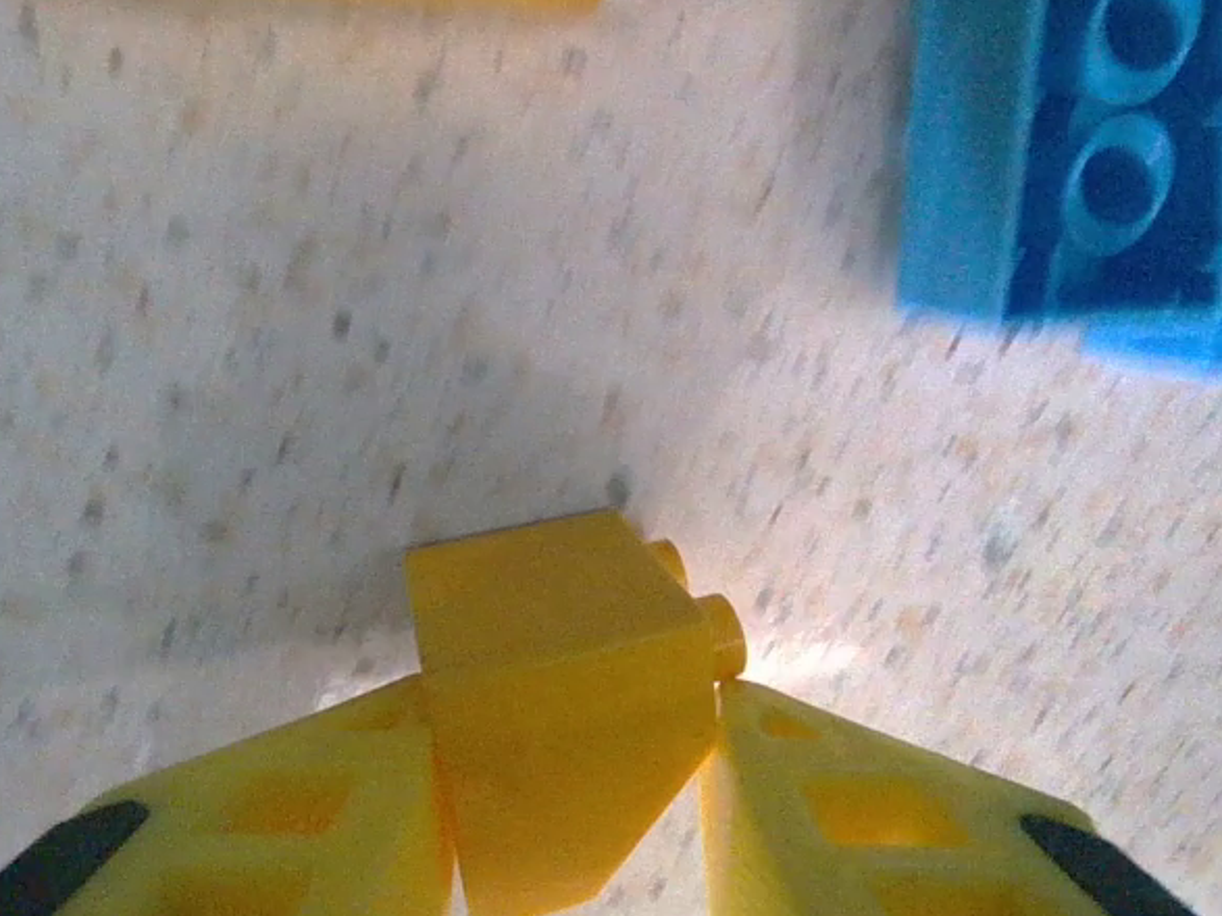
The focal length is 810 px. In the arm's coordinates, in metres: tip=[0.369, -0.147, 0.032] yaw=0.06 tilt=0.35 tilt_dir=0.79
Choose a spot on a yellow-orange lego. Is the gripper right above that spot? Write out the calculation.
Yellow-orange lego: at (558, 700)
Spot straight below the gripper: (579, 727)
Gap right in the image ≈ -0.005 m
Gap up in the image ≈ 0.012 m
Image right, in the arm's axes = (cos(yaw), sin(yaw)) = (cos(0.06), sin(0.06)) = (0.998, 0.060)
Image up, in the arm's axes = (-sin(yaw), cos(yaw)) = (-0.060, 0.998)
Move = gap right · image right + gap up · image up = -0.005 · (0.998, 0.060) + 0.012 · (-0.060, 0.998) = (-0.006, 0.012) m
New position = tip + move = (0.369, -0.147) + (-0.006, 0.012) = (0.363, -0.135) m
Length of the move = √((-0.006)² + 0.012²) = 0.013 m
Lined up (within 0.02 m)? 0.013 < 0.02, so yes
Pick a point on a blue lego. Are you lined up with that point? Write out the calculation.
Blue lego: at (1077, 140)
Spot straight below the gripper: (579, 727)
Gap right in the image ≈ 0.054 m
Gap up in the image ≈ 0.065 m
Image right, in the arm's axes = (cos(yaw), sin(yaw)) = (cos(0.06), sin(0.06)) = (0.998, 0.060)
Image up, in the arm's axes = (-sin(yaw), cos(yaw)) = (-0.060, 0.998)
Move = gap right · image right + gap up · image up = 0.054 · (0.998, 0.060) + 0.065 · (-0.060, 0.998) = (0.050, 0.068) m
New position = tip + move = (0.369, -0.147) + (0.050, 0.068) = (0.419, -0.079) m
Length of the move = √(0.050² + 0.068²) = 0.084 m
Lined up (within 0.02 m)? 0.084 ≥ 0.02, so no
